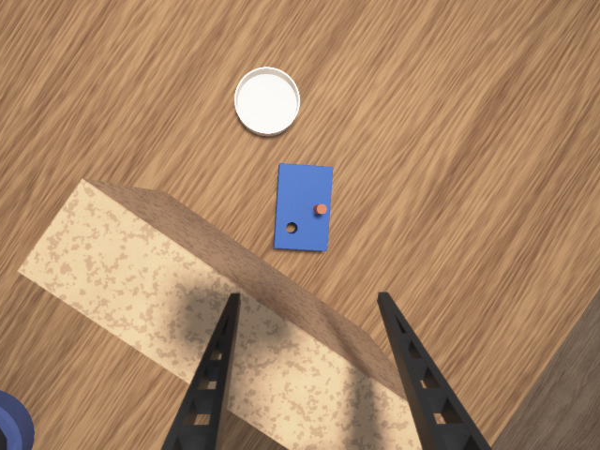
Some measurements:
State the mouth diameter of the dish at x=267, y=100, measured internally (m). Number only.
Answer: 0.06
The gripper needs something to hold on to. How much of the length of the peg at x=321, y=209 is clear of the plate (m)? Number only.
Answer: 0.02
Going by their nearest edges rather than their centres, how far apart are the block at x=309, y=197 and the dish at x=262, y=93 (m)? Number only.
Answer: 0.03
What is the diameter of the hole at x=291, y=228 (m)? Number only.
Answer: 0.01
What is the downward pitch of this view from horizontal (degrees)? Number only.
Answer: 83
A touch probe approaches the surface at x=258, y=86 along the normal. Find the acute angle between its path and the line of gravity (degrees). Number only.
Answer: 0
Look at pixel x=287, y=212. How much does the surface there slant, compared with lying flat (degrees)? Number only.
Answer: 0
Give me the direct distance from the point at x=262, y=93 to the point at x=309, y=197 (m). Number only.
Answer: 0.11
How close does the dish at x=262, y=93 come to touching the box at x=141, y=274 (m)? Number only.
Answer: 0.09
